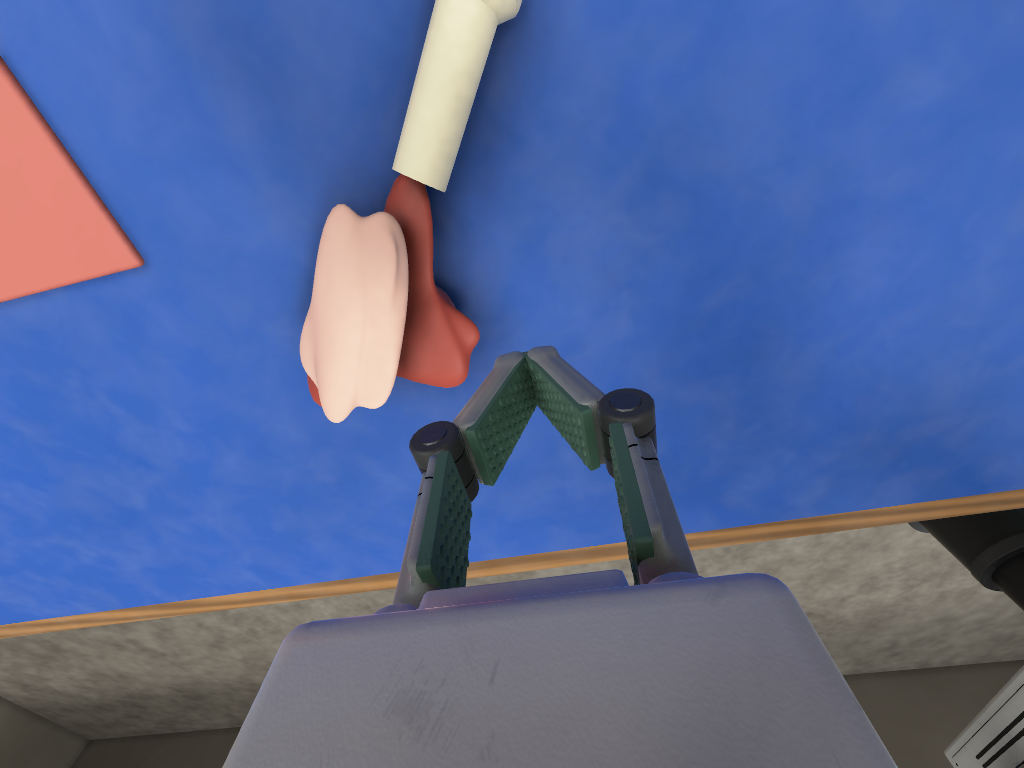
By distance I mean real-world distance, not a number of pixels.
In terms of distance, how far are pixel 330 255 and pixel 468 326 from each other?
3.31 inches

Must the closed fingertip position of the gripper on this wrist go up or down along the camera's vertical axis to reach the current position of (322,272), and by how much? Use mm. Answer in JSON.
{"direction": "up", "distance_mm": 62}

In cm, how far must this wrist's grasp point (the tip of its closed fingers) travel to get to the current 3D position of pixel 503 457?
3.4

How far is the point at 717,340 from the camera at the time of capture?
28.3 cm

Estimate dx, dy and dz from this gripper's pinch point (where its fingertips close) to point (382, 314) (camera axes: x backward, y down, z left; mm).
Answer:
(-61, -39, 80)

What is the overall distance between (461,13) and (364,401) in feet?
0.638

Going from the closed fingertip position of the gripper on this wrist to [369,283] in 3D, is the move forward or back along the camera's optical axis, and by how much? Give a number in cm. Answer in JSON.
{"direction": "forward", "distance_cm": 5.6}

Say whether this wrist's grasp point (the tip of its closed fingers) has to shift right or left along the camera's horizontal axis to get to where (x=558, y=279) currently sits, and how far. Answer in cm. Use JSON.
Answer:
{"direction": "right", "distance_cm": 2.3}

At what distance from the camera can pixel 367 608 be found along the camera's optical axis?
1860 mm

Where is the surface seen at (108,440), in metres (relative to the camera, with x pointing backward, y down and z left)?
(-0.337, 0.048, 0.344)

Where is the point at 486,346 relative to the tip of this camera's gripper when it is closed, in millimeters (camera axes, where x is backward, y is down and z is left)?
(-129, -28, 26)

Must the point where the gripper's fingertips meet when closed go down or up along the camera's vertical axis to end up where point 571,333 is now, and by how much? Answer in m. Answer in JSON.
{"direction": "up", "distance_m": 0.036}

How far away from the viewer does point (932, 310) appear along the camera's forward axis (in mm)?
269

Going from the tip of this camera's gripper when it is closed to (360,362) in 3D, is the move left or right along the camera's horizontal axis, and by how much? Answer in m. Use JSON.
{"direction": "left", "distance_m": 0.095}

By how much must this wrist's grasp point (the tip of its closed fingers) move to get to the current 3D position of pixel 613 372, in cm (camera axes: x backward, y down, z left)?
(-13.9, -0.9, -6.8)

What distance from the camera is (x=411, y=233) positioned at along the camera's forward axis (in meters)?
0.223

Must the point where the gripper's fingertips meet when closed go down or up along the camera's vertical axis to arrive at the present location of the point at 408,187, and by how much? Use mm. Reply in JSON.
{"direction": "up", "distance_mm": 107}

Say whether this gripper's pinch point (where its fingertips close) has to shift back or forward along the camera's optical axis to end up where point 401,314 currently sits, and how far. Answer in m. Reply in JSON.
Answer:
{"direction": "forward", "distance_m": 0.065}

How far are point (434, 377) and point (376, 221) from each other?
0.311 ft

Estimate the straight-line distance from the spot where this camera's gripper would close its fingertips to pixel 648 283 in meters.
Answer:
0.148
